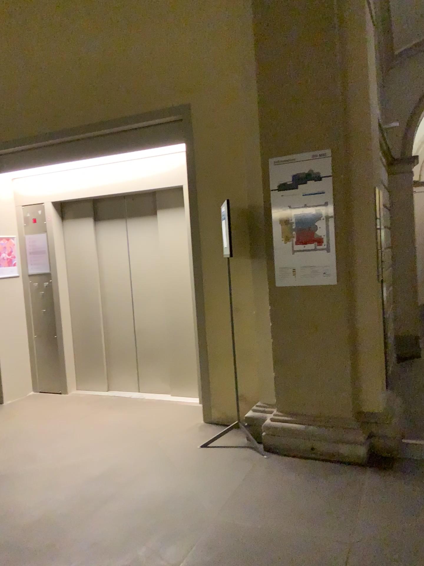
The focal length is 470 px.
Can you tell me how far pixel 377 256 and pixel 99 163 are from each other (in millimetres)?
2763

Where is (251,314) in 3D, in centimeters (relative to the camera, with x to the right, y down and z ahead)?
(33, 30, 379)

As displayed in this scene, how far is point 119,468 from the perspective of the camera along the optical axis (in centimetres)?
321

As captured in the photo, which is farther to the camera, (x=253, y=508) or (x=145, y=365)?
(x=145, y=365)

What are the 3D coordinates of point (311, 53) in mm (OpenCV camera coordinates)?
(671, -1496, 3139)

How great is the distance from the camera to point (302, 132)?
3199 mm

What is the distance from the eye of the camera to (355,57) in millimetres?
3148

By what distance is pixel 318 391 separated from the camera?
130 inches

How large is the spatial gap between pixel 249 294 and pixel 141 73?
2.13 m

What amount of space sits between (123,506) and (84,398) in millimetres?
2373

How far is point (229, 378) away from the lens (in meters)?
3.93

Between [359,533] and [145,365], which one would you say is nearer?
[359,533]

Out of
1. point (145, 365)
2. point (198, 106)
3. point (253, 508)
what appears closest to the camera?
point (253, 508)

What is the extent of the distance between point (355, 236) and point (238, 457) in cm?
174

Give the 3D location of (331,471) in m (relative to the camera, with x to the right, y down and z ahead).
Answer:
(0.77, 1.24, 3.00)

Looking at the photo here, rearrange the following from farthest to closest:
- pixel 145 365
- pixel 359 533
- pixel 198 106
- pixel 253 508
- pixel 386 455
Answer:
pixel 145 365
pixel 198 106
pixel 386 455
pixel 253 508
pixel 359 533

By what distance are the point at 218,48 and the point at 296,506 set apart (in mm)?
3337

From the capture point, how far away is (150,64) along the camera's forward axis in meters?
4.02

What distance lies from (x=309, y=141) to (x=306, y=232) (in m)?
0.61

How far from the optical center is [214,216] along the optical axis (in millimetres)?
3852

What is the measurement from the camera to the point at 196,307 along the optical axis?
12.9 feet

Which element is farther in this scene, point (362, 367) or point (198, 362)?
point (198, 362)

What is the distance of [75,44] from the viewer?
14.2ft
